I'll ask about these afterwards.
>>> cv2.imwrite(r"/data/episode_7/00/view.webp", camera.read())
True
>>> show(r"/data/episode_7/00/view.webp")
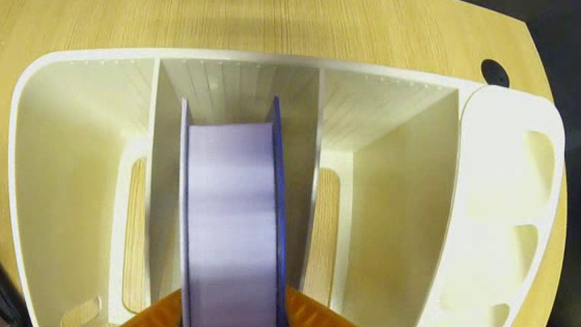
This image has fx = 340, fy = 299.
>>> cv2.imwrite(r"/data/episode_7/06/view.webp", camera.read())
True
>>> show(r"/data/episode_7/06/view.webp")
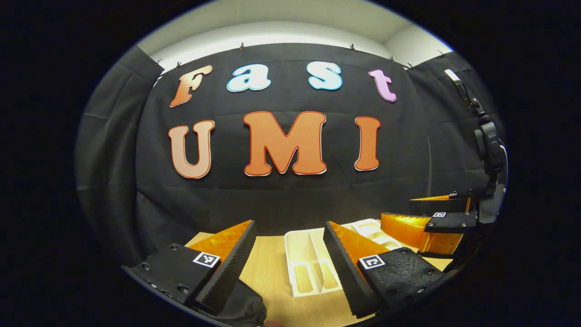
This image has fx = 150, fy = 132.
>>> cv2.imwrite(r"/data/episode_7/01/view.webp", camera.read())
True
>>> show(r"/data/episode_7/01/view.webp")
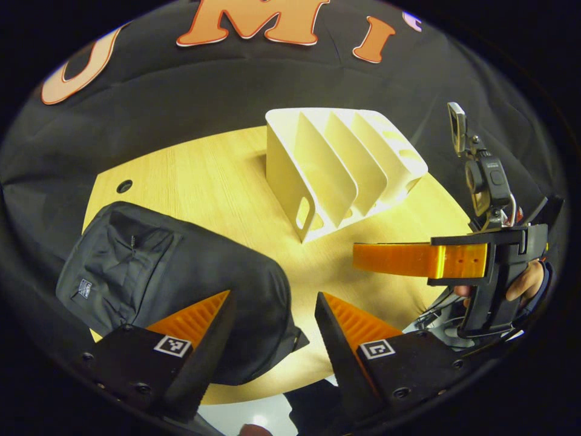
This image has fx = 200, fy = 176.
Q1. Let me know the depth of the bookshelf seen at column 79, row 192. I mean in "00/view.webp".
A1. That's 21.0 centimeters.

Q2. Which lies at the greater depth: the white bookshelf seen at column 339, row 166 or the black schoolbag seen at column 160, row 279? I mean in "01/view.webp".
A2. The white bookshelf is more distant.

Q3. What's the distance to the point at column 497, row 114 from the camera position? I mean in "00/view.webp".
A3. Roughly 17.0 centimeters from the viewpoint.

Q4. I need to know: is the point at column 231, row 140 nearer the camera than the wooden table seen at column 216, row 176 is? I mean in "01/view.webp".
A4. no

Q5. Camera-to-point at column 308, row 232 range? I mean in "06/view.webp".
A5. Estimated at 45.6 centimeters.

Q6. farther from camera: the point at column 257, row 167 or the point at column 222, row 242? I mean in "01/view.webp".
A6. It would be the point at column 257, row 167.

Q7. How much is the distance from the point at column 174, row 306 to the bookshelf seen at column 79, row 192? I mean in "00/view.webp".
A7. Straight line: 14.7 centimeters.

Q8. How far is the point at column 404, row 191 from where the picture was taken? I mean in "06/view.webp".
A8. Looks like 71.8 centimeters.

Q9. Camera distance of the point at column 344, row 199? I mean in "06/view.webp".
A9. Depth: 69.6 centimeters.

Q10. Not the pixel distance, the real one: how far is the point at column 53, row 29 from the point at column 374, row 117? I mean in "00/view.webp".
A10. The distance is about 40.0 centimeters.

